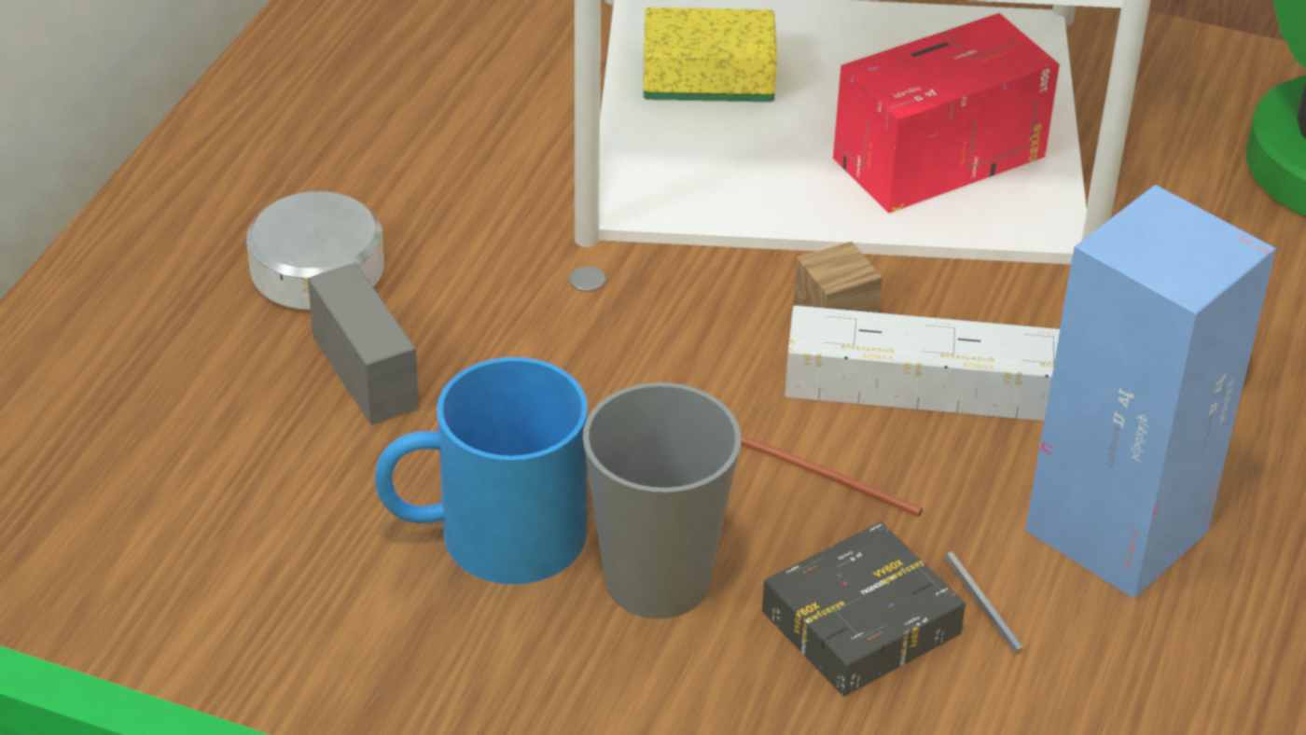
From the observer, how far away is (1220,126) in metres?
1.753

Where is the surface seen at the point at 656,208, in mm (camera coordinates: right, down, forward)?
(2, -104, 1658)

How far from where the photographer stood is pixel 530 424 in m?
1.444

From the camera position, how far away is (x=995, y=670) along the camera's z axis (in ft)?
4.527

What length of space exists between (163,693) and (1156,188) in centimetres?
59.7

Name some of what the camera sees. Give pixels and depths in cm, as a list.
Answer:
- box (920, 363): 150.8 cm

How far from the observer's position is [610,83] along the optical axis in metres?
1.760

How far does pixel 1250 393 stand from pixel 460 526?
0.501 meters

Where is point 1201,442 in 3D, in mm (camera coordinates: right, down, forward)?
(299, 41, 1378)

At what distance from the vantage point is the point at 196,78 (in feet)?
6.294

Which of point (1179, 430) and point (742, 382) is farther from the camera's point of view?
point (742, 382)

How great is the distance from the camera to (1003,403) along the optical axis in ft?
4.990

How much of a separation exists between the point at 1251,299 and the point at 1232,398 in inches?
2.95

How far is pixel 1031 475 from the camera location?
149.3 cm

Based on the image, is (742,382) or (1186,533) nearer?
(1186,533)

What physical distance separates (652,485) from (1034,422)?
10.12 inches

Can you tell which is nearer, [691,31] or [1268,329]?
[1268,329]

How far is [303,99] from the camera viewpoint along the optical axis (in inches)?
69.06
